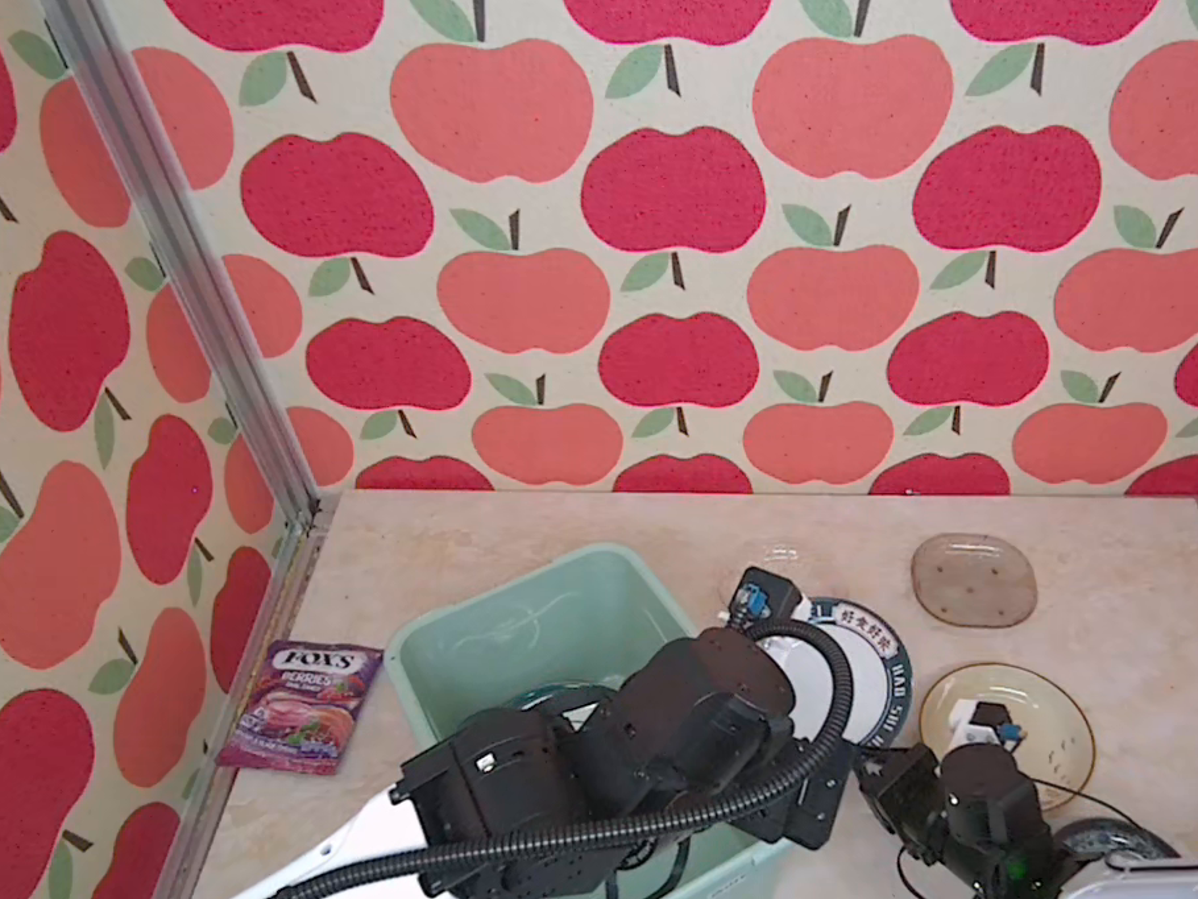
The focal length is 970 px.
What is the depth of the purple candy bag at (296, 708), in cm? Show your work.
Actual span ≈ 14.4 cm
Endpoints: (290, 773), (302, 643)
Span in pixels = √((302 − 290)² + (773 − 643)²) = 131 px
Distance from the camera = focal length × actual span ÷ span in pixels = 970 × 14.4 ÷ 131 = 106.6 cm
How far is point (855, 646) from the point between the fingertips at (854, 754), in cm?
10.6
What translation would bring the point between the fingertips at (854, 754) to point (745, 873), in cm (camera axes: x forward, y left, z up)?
-18.9, 11.1, -5.8
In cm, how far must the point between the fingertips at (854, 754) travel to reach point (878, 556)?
33.2
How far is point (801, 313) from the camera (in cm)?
108.1
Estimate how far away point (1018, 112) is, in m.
0.91
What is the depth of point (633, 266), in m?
1.04
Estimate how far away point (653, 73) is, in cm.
89.1
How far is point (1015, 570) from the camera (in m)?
1.15
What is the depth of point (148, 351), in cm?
95.1
